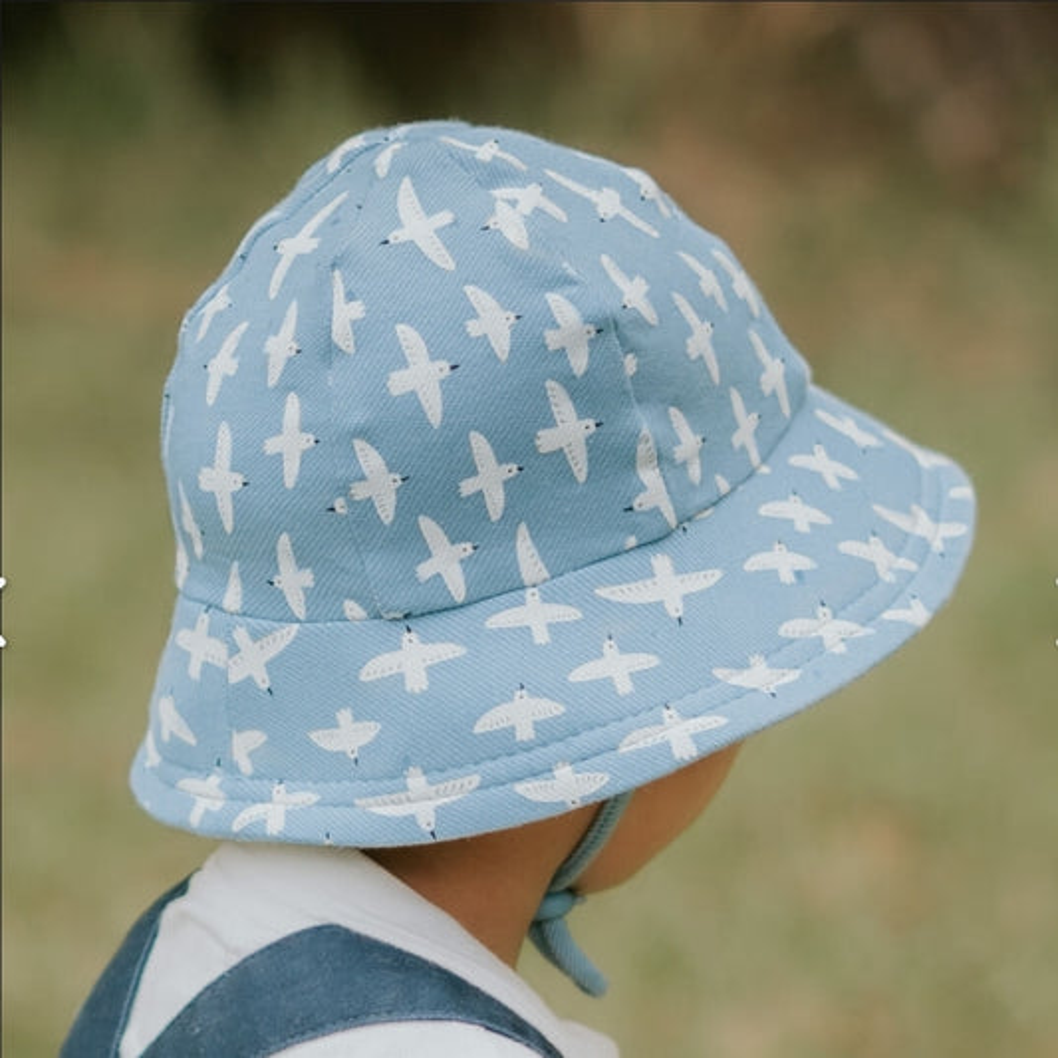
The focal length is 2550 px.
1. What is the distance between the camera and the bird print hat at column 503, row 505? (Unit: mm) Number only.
740
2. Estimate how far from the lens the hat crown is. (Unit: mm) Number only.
730
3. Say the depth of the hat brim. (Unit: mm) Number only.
730
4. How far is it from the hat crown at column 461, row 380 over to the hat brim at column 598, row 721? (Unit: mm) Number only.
105
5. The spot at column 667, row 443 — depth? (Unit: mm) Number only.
757
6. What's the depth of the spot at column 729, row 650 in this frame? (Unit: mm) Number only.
746
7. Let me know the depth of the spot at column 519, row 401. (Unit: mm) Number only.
733
